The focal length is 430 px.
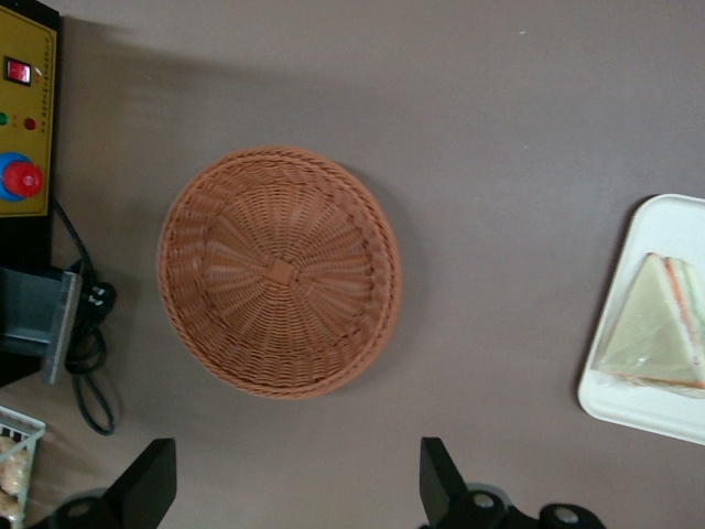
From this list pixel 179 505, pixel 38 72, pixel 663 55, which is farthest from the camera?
pixel 179 505

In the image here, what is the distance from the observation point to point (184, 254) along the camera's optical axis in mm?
523

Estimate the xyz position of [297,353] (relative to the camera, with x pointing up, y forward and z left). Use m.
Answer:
(-0.105, 0.540, 0.073)

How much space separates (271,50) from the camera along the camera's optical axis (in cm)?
50.0

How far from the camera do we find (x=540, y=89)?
46.1cm

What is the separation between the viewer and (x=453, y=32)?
1.528ft

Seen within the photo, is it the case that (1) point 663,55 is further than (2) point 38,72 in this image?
No

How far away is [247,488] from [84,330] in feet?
1.034

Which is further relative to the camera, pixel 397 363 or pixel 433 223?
pixel 397 363

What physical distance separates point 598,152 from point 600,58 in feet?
0.315

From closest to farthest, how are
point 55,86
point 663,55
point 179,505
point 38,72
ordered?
point 663,55, point 38,72, point 55,86, point 179,505

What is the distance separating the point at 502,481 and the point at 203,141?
1.866 ft

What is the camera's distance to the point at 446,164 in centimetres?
48.9

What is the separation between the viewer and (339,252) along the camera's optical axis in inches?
19.97

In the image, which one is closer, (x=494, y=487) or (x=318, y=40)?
(x=318, y=40)

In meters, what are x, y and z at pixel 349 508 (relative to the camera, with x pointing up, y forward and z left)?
(-0.325, 0.578, 0.008)

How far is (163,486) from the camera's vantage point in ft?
0.446

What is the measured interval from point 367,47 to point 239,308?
34.6cm

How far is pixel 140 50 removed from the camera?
52.6 cm

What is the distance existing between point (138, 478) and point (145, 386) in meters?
0.551

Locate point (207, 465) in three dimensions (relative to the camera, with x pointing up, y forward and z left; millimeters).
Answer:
(-279, 605, 211)

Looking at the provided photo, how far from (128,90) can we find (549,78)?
0.503 metres

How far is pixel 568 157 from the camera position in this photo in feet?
1.532
